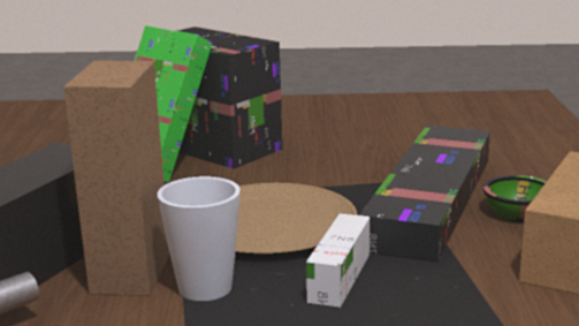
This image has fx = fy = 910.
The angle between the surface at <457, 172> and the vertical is 90 deg.
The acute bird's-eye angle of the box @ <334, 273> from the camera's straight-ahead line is 19 deg.
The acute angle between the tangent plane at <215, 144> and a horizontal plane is 90 deg.
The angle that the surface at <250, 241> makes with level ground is 0 deg.
